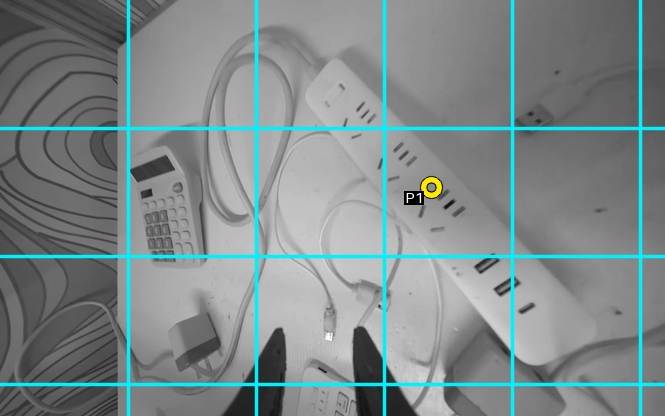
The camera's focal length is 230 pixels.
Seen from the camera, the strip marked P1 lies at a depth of 5.9 inches.
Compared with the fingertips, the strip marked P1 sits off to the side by 2.7 inches right.
